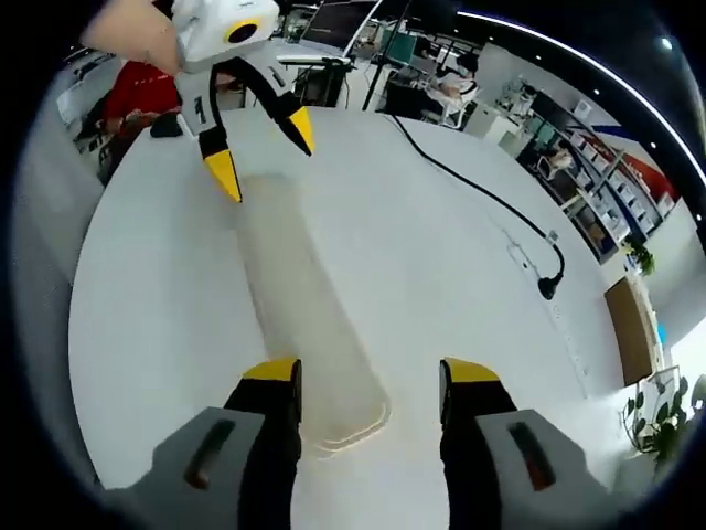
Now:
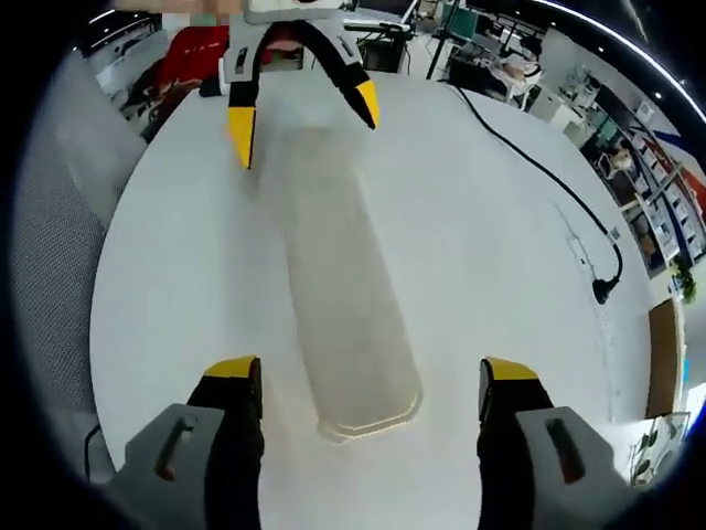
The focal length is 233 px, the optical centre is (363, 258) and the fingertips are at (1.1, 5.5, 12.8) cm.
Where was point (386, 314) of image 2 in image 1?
[346, 332]
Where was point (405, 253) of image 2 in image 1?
[354, 280]
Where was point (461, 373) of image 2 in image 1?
[422, 380]
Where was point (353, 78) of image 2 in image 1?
[287, 109]
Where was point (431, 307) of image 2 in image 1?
[385, 326]
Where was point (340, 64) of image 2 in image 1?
[272, 95]
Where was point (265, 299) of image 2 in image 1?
[234, 330]
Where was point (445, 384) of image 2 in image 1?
[408, 393]
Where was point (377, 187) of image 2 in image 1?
[322, 221]
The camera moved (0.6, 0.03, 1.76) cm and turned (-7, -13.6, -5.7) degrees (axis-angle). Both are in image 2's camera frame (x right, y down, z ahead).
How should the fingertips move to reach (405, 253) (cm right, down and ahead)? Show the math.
In image 1: (354, 280)
Lens distortion: small
With the camera's turn undone = (354, 280) rotated by (7, 13.6, 5.7) degrees = (409, 253)
Shift in x = 409 - 405 = 4 px, too small to triangulate
Depth by eye ≈ 17.6 cm
Right of the camera = (x - centre x) × depth / focal length = (405 - 363) × 17.6 / 233 = 3.2 cm
Down from the camera = (y - centre y) × depth / focal length = (253 - 258) × 17.6 / 233 = -0.4 cm
Offset = (right, down, depth) - fingertips = (3.2, -0.4, 17.6) - (1.1, 5.5, 12.8) = (2.1, -5.9, 4.8) cm
Between the fingers? no
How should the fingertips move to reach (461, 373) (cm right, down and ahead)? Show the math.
In image 1: (422, 380)
Lens distortion: too large to triangulate
Depth by eye ≈ 13.8 cm
Right of the camera ≈ 6.8 cm
Down from the camera ≈ 8.0 cm
Offset = (right, down, depth) - fingertips = (6.8, 8.0, 13.8) - (1.1, 5.5, 12.8) = (5.7, 2.5, 1.0) cm
Between the fingers? no
